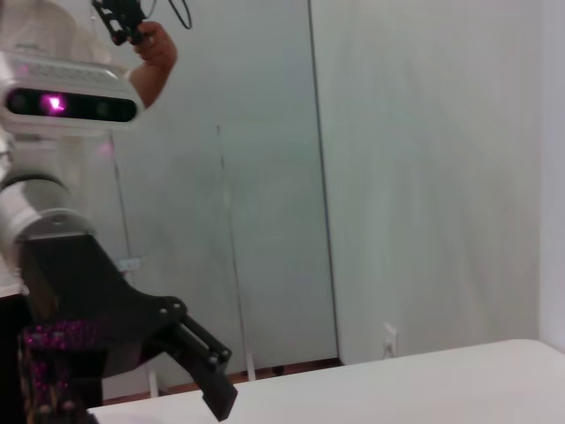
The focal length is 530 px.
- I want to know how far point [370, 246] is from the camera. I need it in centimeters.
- 153.2 centimeters.
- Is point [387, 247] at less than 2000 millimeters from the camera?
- Yes.
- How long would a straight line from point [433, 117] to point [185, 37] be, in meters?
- 0.869 meters.
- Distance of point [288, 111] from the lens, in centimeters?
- 175.0 centimeters.
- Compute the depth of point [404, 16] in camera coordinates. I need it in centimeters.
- 122.8 centimeters.
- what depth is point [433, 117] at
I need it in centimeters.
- 116.5 centimeters.
